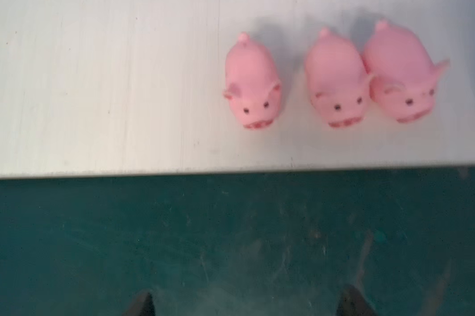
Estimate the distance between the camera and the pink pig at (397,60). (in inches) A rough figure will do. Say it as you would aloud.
six inches
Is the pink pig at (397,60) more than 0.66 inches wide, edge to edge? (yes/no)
yes
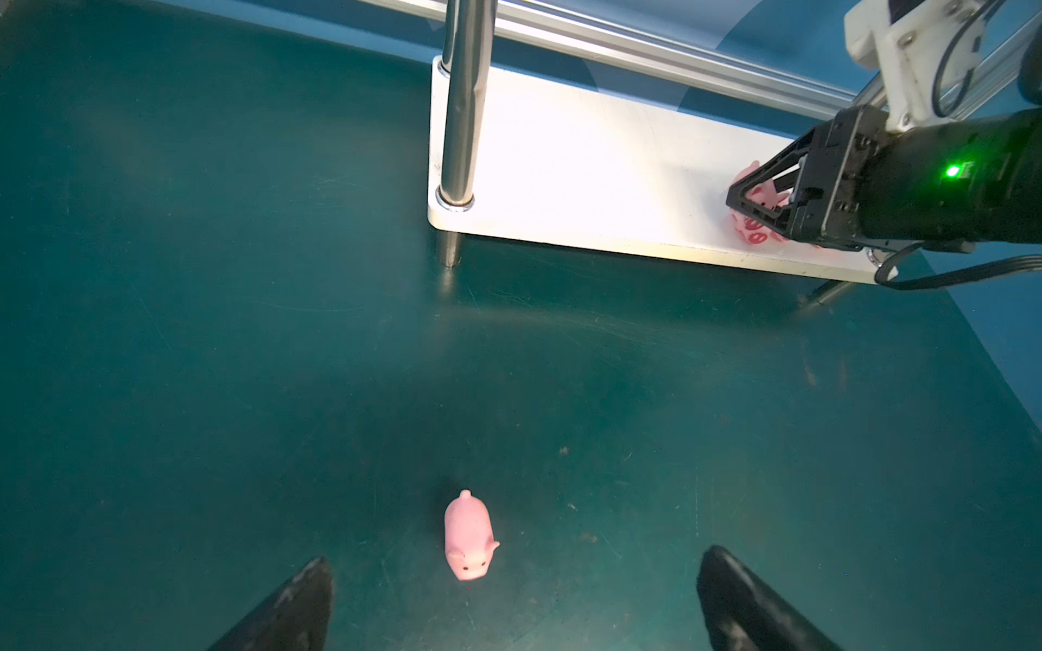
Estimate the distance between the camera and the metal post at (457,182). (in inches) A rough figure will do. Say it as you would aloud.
ten inches
